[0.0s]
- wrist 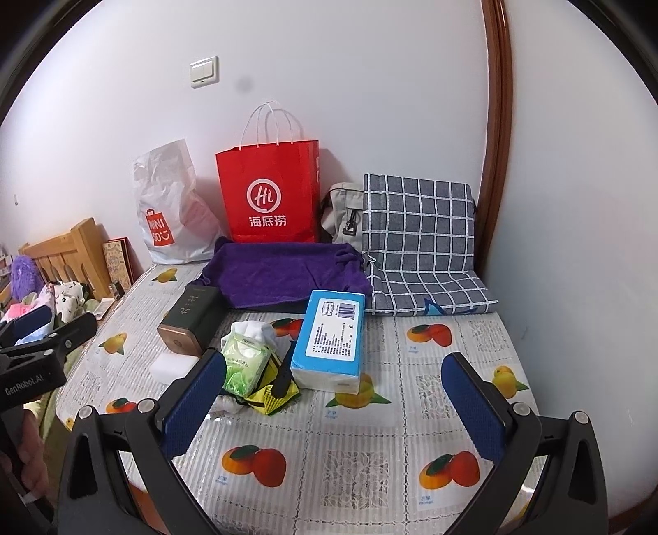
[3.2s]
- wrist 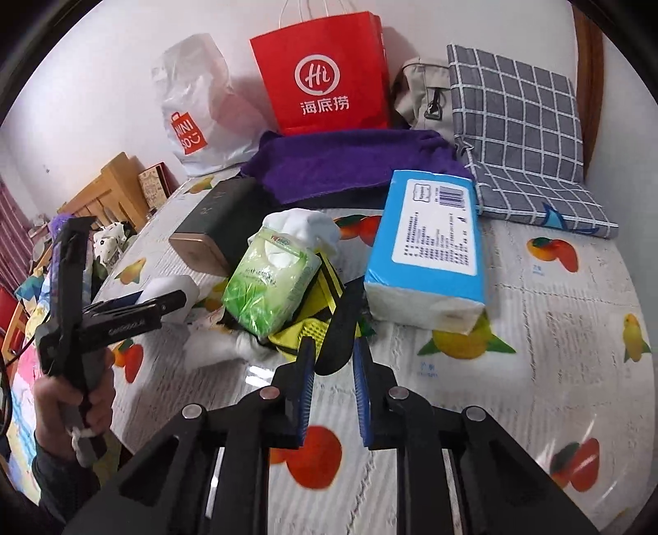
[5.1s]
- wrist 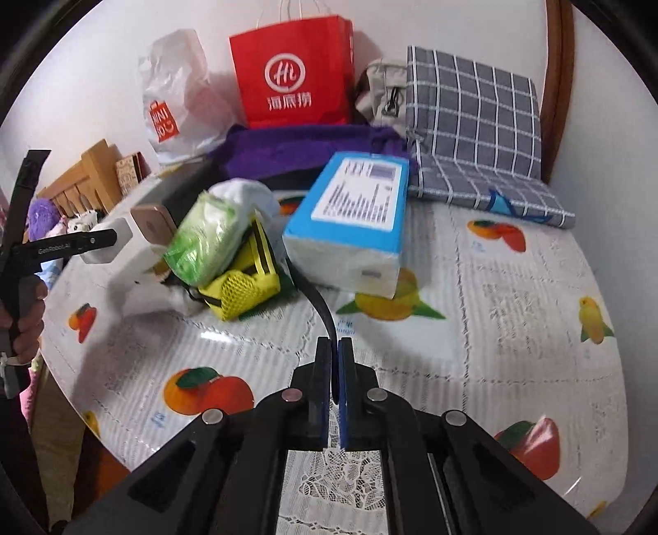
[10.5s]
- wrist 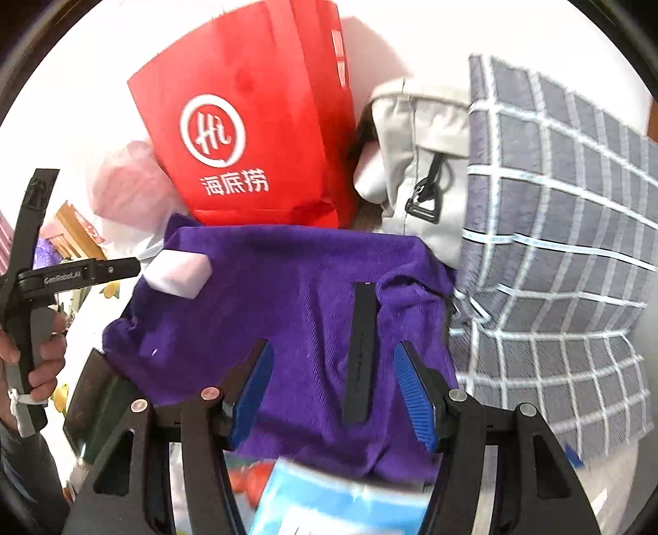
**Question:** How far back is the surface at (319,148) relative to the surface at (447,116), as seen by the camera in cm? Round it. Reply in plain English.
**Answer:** Close to 5 cm.

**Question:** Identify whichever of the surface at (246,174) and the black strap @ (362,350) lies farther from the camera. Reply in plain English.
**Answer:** I think the surface at (246,174).

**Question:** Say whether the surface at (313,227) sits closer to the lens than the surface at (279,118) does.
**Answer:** Nope

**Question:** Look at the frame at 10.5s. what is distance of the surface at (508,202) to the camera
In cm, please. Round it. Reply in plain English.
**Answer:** Close to 12 cm.

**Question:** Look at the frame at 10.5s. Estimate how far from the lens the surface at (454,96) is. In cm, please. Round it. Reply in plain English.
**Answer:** 14 cm, roughly.

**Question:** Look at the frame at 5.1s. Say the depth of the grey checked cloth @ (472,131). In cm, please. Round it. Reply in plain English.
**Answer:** Close to 33 cm.

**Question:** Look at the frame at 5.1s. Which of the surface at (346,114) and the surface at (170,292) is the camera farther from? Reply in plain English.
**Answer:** Looks like the surface at (346,114).

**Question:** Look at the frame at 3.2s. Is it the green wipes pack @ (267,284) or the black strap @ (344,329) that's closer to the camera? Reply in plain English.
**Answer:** the black strap

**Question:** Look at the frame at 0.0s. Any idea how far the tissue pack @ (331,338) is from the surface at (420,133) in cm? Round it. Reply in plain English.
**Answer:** About 57 cm, straight-line.

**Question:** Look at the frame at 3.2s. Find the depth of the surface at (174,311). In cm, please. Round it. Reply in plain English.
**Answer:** About 23 cm.

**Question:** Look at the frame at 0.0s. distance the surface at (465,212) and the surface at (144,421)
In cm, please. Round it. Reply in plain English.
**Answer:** About 63 cm, straight-line.

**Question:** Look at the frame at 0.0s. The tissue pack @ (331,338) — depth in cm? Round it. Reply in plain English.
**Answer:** It's about 34 cm away.

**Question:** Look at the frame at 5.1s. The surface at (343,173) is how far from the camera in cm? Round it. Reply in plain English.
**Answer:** The surface at (343,173) sits about 24 cm away.

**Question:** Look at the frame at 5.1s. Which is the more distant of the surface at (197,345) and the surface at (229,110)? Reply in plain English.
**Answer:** Looks like the surface at (229,110).

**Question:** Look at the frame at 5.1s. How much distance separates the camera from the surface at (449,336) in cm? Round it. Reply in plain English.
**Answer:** 18 cm from the camera.

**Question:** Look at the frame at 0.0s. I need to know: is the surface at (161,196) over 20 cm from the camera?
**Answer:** Yep

